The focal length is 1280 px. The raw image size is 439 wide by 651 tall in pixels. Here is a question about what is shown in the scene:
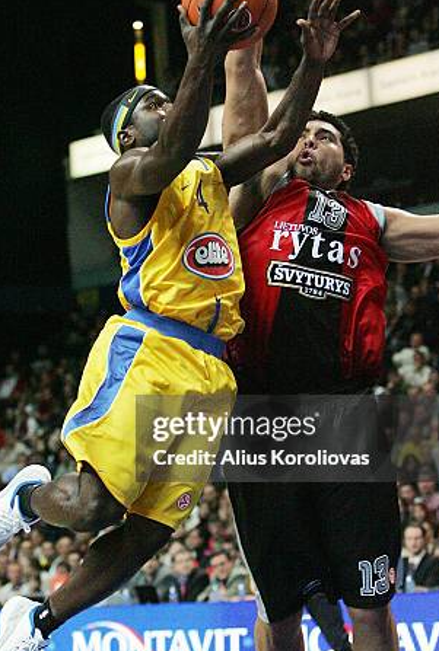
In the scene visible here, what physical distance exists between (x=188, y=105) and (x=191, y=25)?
1.33 feet

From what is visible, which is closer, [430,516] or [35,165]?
[430,516]

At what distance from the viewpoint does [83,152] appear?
1729cm

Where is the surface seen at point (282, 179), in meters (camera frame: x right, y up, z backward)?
(0.24, 0.57, -4.98)

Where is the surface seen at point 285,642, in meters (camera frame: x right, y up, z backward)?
(0.24, -1.17, -4.77)

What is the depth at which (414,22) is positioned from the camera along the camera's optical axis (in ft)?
47.3

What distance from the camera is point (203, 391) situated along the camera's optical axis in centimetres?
441

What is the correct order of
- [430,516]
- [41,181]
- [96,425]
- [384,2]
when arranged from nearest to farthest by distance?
1. [96,425]
2. [430,516]
3. [384,2]
4. [41,181]

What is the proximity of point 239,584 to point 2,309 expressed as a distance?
10045 millimetres

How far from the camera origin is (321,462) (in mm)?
4682

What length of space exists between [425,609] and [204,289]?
15.0 ft

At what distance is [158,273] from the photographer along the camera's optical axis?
14.7 feet

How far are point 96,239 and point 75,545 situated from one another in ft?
21.1

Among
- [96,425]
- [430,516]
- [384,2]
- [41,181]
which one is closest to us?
[96,425]

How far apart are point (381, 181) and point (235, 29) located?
29.7 ft

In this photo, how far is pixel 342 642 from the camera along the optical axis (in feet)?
20.8

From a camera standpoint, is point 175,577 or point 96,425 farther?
point 175,577

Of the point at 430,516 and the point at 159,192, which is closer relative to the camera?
the point at 159,192

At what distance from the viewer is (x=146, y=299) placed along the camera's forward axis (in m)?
4.48

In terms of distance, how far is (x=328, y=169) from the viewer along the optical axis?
16.2ft

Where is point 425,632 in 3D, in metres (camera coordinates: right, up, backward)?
(1.31, -1.97, -8.27)

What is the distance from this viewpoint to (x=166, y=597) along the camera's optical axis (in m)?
10.5

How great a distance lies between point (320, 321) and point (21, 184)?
14345 mm
